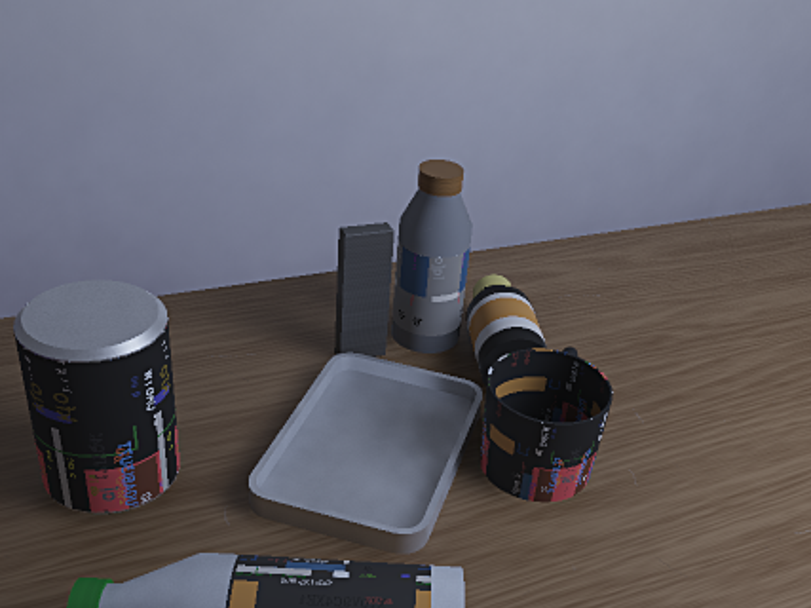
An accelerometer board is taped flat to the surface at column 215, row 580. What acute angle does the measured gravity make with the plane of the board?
About 84 degrees.
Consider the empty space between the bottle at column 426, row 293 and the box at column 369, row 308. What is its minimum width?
About 0.014 m.
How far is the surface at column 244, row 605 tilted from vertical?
About 62 degrees.
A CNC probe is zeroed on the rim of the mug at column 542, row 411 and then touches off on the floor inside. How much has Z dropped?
About 0.057 m.
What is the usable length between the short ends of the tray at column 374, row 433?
About 0.144 m.
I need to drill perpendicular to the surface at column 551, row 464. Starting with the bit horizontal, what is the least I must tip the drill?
About 2 degrees.
